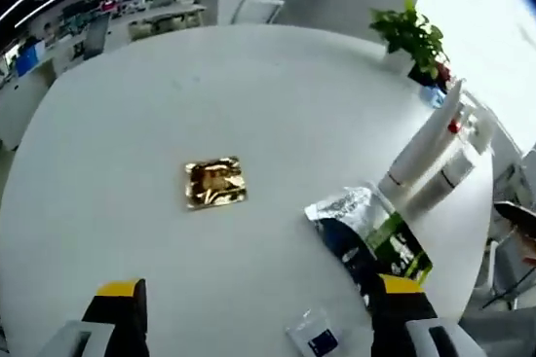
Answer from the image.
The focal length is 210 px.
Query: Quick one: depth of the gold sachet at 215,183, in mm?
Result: 219 millimetres.
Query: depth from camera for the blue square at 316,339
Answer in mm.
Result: 140 millimetres.
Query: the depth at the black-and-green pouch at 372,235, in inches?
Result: 7.7 inches.
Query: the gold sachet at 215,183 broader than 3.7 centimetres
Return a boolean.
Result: True
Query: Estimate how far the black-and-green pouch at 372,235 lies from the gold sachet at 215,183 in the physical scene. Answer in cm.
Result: 18.2 centimetres.
